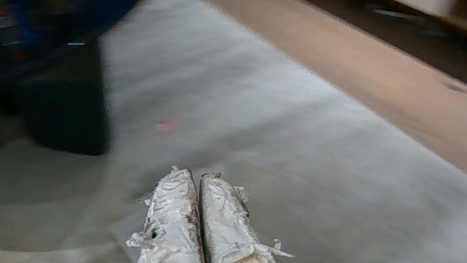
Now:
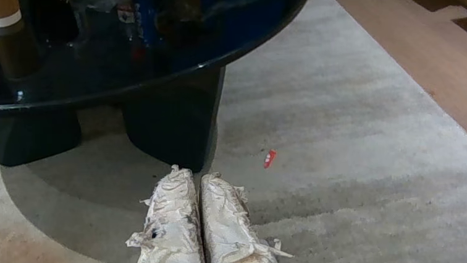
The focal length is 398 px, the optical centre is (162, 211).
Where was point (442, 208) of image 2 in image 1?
[309, 133]
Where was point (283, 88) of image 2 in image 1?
[160, 67]
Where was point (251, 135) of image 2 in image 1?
[143, 112]
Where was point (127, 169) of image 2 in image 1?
[38, 167]
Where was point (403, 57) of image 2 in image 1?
[251, 24]
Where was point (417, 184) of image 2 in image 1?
[287, 119]
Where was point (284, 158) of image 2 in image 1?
[176, 124]
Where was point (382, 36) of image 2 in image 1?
[230, 11]
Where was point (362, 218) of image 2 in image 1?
[252, 156]
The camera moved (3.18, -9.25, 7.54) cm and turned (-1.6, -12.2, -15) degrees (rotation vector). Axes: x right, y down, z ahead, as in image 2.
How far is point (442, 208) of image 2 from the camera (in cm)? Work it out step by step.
Match in image 1: (309, 133)
Lens distortion: small
With the camera's turn undone = (309, 133) rotated by (1.6, 12.2, 15) degrees = (435, 169)
Shift in y = 169 − 208 = -39 px
Pixels from centre = 169 − 211 = -42 px
Depth = (focal length × move down − pixels from centre × move ahead) / shift = (398 × (-9.25) − (-42) × 7.54) / (-39) = (-3681.5 − (-316.68)) / (-39) = -3364.82 / (-39) = 86.3 cm
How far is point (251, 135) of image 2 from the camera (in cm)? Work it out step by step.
Match in image 1: (143, 112)
Lens distortion: small
With the camera's turn undone = (143, 112) rotated by (1.6, 12.2, 15) degrees = (256, 108)
Shift in y = 108 − 135 = -27 px
Pixels from centre = 108 − 211 = -103 px
Depth = (focal length × move down − pixels from centre × move ahead) / shift = (398 × (-9.25) − (-103) × 7.54) / (-27) = (-3681.5 − (-776.62)) / (-27) = -2904.88 / (-27) = 107.6 cm
